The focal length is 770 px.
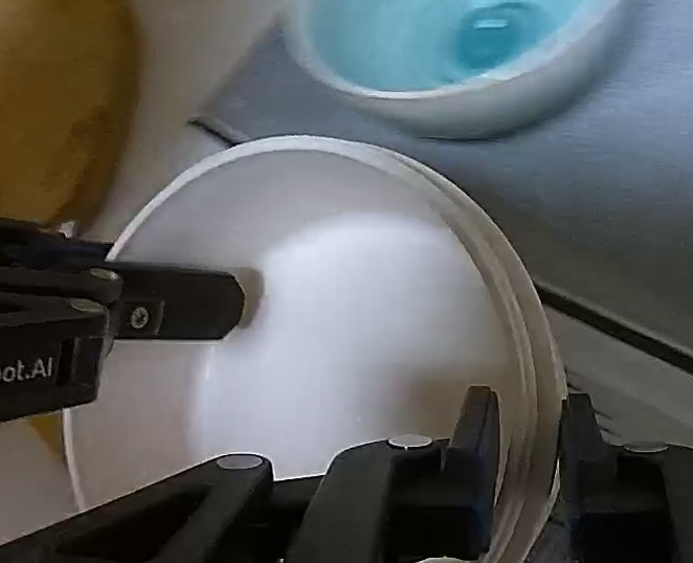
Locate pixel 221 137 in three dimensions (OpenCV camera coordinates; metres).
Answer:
(-0.054, -0.059, 0.323)

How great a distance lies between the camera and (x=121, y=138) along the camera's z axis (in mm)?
362

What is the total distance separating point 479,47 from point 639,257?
0.338 feet

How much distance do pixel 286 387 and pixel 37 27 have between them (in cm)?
35.0

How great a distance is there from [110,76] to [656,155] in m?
0.27

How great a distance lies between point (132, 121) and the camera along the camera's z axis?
0.37m

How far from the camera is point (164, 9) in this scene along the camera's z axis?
0.39 meters

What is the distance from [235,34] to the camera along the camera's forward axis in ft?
1.15

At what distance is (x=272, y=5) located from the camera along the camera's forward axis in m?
0.34

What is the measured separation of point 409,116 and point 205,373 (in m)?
0.11

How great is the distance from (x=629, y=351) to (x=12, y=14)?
430 mm

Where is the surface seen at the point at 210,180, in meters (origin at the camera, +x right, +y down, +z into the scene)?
(-0.030, -0.021, 0.166)

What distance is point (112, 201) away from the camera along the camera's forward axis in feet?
1.14

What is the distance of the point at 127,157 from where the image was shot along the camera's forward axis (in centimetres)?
35.7

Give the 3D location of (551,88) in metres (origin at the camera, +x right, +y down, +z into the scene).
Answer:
(0.062, -0.060, 0.231)

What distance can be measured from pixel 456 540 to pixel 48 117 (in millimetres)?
352

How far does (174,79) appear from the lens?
14.33 inches

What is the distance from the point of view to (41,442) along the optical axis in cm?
30.6
